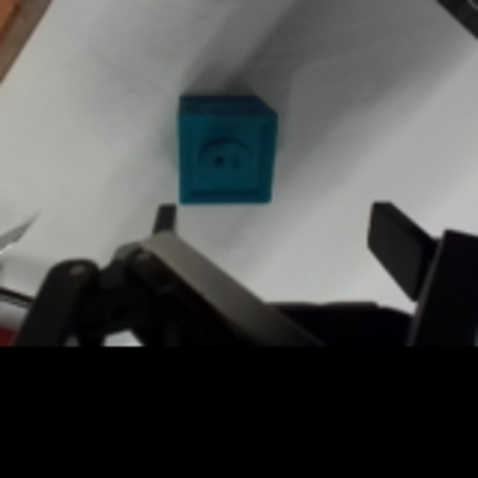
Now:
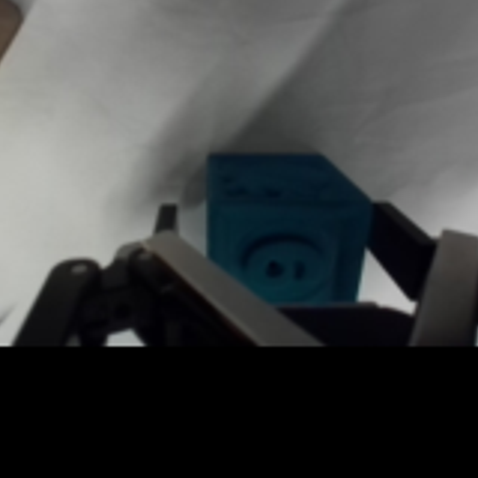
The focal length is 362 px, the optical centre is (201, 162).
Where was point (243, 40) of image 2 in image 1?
[202, 16]
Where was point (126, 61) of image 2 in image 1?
[123, 30]
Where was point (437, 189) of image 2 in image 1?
[339, 123]
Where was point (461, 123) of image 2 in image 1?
[352, 76]
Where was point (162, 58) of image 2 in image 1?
[147, 28]
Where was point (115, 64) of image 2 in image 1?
[115, 32]
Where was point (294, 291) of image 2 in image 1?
[233, 177]
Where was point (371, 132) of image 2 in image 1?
[292, 82]
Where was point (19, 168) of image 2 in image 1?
[46, 107]
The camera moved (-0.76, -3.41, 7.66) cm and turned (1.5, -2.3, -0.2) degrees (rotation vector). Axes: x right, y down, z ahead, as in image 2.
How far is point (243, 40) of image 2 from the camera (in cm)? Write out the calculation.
In image 1: (202, 16)
Lens distortion: small
Corrected for the turn = (202, 16) rotated by (-1.5, 2.3, 0.2) degrees = (217, 27)
Parallax in x = 217 − 243 = -26 px
Pixels from centre = 217 − 201 = 16 px
Depth = (focal length × move right − pixels from centre × move ahead) / parallax = (362 × (-0.76) − 16 × 7.66) / (-26) = (-275.12 − 122.56) / (-26) = -397.68 / (-26) = 15.3 cm
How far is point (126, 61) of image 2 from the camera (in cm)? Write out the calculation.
In image 1: (123, 30)
Lens distortion: small
Corrected for the turn = (123, 30) rotated by (-1.5, 2.3, 0.2) degrees = (139, 41)
Parallax in y = 41 − 61 = -20 px
Pixels from centre = 41 − 162 = -121 px
Depth = (focal length × move down − pixels from centre × move ahead) / parallax = (362 × (-3.41) − (-121) × 7.66) / (-20) = (-1234.42 − (-926.86)) / (-20) = -307.56 / (-20) = 15.4 cm
